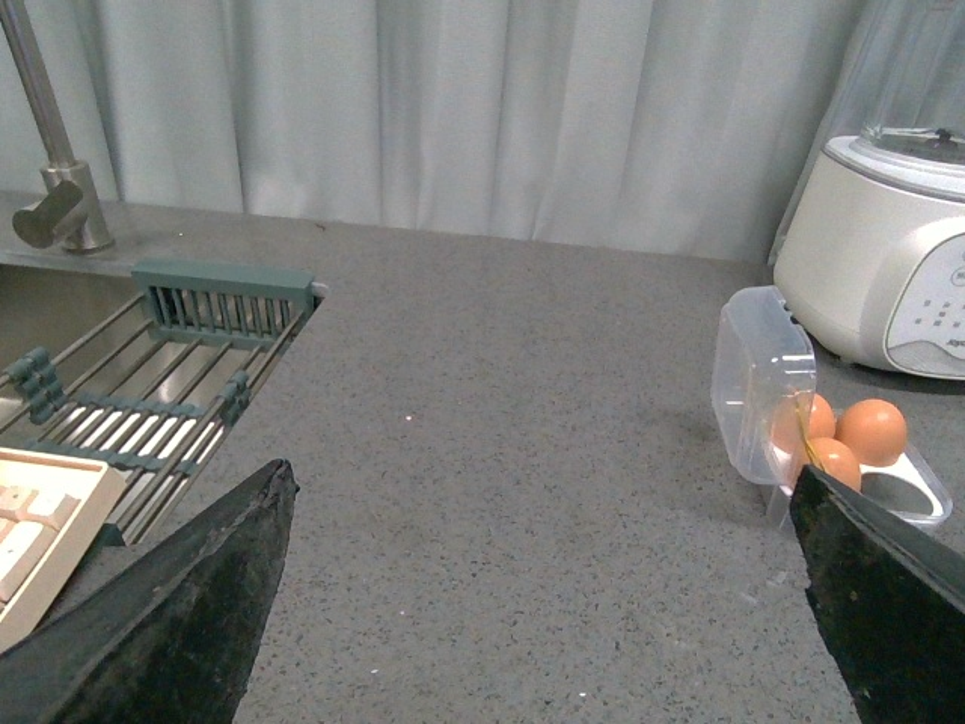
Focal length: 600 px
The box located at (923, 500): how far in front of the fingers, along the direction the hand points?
About 196 millimeters
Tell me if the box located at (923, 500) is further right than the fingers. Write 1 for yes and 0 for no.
1
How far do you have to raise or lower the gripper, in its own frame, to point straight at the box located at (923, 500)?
Down 179 millimeters
